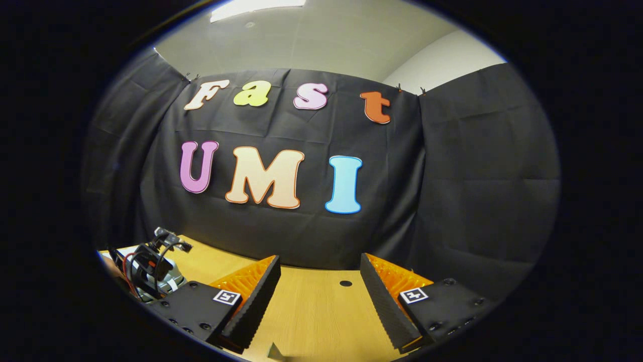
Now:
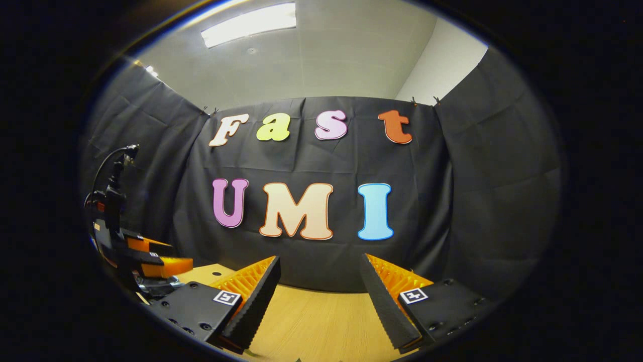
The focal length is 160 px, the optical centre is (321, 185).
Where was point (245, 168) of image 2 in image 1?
[217, 131]
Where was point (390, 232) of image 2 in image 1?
[357, 207]
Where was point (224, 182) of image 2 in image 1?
[193, 144]
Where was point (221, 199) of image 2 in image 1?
[189, 162]
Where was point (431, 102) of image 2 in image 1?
[417, 91]
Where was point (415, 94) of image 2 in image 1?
[402, 81]
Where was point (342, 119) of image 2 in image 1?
[324, 92]
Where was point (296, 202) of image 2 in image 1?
[265, 167]
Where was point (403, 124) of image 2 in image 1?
[383, 106]
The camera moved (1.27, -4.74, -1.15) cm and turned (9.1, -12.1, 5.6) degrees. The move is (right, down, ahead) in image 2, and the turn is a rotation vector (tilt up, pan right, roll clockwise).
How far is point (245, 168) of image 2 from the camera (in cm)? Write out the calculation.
Match in image 1: (217, 131)
Lens distortion: too large to triangulate
Depth ≈ 84.9 cm
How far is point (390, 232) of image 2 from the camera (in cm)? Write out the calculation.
Match in image 1: (357, 207)
Lens distortion: too large to triangulate
Depth ≈ 67.5 cm
